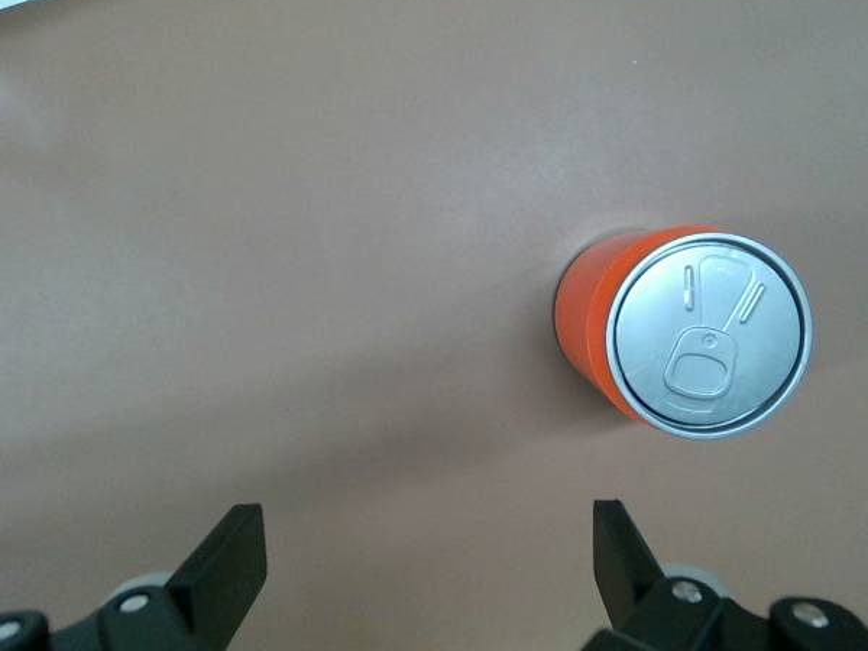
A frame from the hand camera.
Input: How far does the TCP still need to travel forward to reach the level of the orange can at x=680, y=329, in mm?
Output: 280 mm.
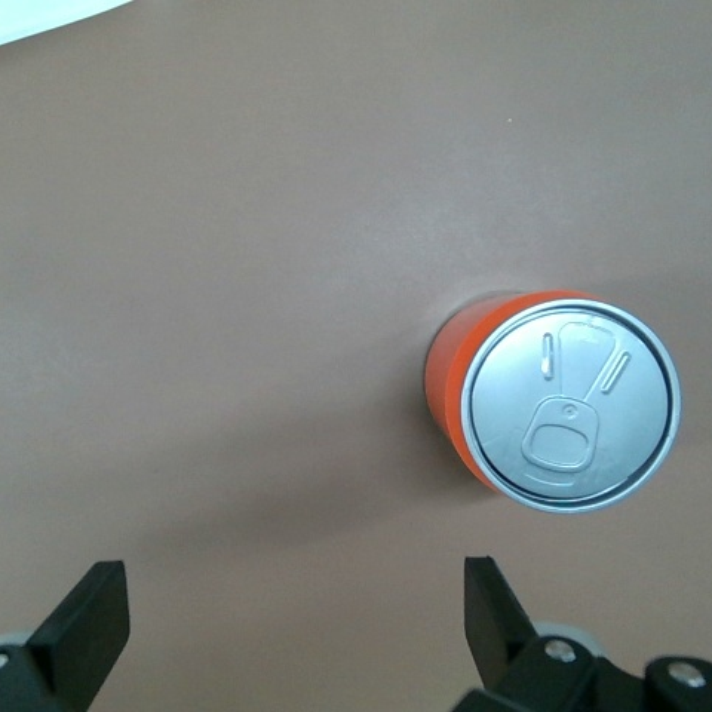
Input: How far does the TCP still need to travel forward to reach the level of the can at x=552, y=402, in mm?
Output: 272 mm.
